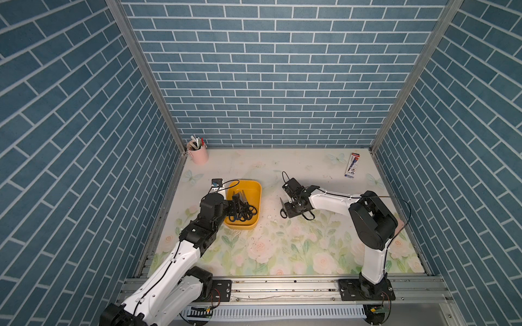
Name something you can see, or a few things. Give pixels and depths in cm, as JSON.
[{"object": "pen refill package", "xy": [350, 172], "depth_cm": 110.4}, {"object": "aluminium base rail", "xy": [281, 291], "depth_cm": 76.6}, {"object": "pink metal pen holder", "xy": [201, 156], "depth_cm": 110.2}]
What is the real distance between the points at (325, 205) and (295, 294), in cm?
38.3
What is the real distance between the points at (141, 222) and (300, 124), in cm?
91.2
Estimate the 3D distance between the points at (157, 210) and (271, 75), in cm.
86.0
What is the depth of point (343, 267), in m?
0.812
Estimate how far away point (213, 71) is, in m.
0.905
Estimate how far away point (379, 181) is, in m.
1.094
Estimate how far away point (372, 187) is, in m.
1.068
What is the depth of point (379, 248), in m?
0.512
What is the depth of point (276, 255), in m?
0.838
